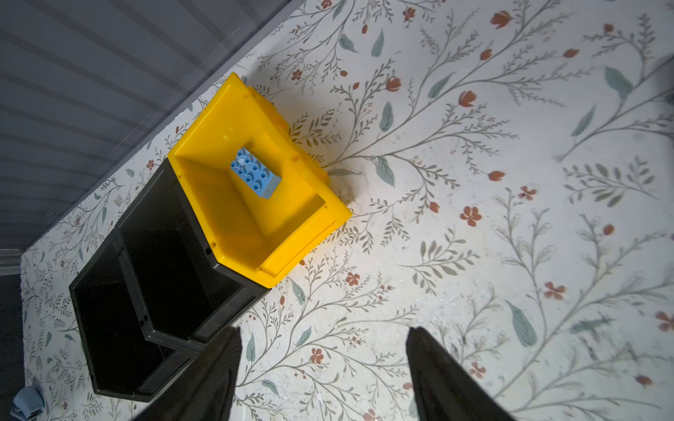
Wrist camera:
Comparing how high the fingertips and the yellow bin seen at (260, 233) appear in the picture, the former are lower.
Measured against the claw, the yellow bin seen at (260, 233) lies left.
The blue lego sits 24.1 cm from the gripper's fingertips.
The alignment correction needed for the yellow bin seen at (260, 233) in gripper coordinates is 8.5 cm to the left and 7.2 cm down.
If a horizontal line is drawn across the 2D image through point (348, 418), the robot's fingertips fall above it.
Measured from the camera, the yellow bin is 29.6 cm away.
